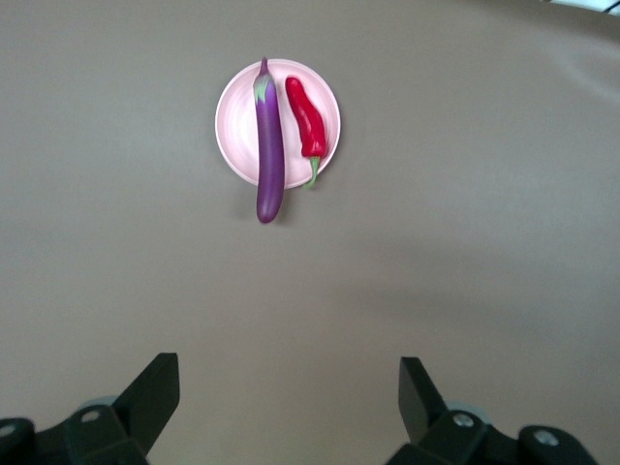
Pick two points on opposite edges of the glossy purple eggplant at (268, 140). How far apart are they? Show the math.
True span ≈ 25.0 cm
Opposite edges: (266, 59), (271, 220)
Apparent span = √((271 − 266)² + (220 − 59)²) = 161 px
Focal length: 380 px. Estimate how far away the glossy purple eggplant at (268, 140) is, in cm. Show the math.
Depth = focal length × true span ÷ apparent span = 380 × 25.0 ÷ 161 = 59.0 cm
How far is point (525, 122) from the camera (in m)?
0.622
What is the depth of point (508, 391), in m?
0.679
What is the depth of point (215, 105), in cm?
61.6
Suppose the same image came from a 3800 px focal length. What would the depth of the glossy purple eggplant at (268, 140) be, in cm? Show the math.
Depth = focal length × true span ÷ apparent span = 3800 × 25.0 ÷ 161 = 590.1 cm
